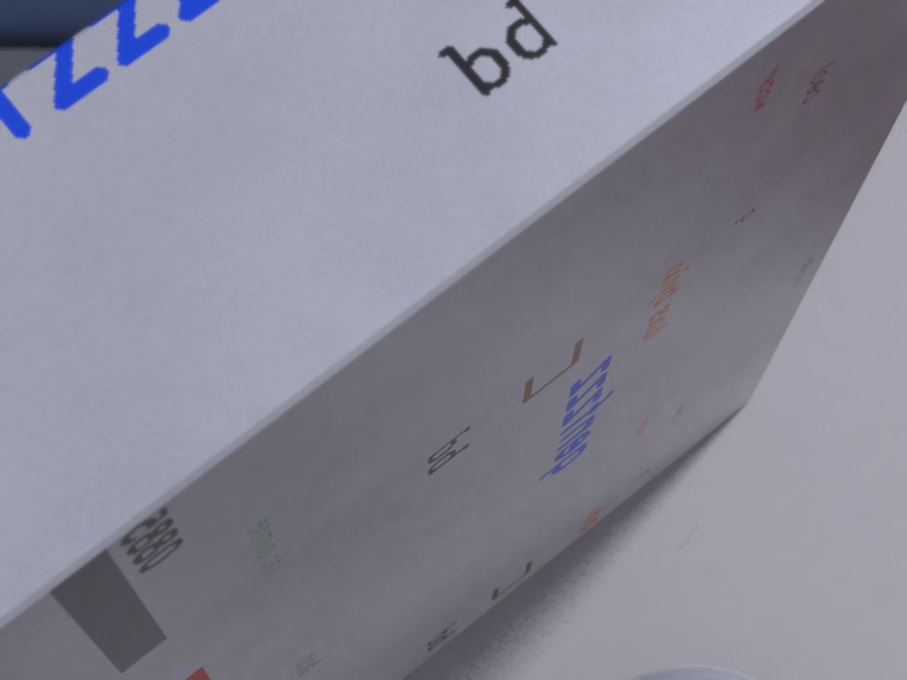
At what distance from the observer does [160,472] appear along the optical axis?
0.257m

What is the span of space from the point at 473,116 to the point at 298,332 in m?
0.036

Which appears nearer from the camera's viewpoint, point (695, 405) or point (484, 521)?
point (484, 521)

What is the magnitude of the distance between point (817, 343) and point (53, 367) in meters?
0.326

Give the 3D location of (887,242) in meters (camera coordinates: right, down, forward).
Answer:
(0.113, -0.026, 0.563)

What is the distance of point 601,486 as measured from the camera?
1.620 feet

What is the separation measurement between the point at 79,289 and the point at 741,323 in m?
0.207

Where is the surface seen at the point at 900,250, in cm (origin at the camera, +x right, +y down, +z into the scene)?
(11.6, -2.3, 56.3)

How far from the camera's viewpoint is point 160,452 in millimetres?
258

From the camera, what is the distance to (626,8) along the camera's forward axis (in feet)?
0.907

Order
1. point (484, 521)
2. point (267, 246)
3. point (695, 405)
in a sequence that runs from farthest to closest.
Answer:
point (695, 405), point (484, 521), point (267, 246)

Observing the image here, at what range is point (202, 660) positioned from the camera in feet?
1.134

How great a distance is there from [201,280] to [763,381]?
308 mm

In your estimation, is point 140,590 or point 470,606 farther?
point 470,606

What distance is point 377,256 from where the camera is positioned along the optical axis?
0.266 m

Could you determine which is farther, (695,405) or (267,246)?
(695,405)

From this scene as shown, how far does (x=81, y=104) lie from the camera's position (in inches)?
10.69

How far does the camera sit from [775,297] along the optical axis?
445 millimetres

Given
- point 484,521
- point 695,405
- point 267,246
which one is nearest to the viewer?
point 267,246

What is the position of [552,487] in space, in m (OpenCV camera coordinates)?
(0.020, 0.030, 0.446)

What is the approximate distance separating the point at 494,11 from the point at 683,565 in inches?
11.16

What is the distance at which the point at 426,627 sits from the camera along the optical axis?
1.588 feet

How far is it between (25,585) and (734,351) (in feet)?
0.791
